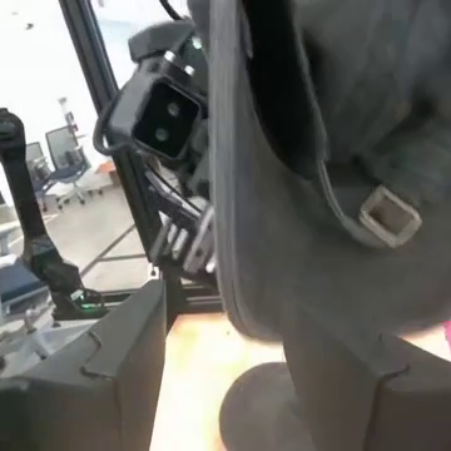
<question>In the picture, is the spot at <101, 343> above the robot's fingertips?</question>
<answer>No.</answer>
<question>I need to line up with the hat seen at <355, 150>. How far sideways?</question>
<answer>That's 6.7 centimeters right.</answer>
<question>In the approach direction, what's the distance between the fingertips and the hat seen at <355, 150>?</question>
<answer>Estimated 9.2 centimeters.</answer>
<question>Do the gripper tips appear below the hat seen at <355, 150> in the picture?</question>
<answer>Yes.</answer>
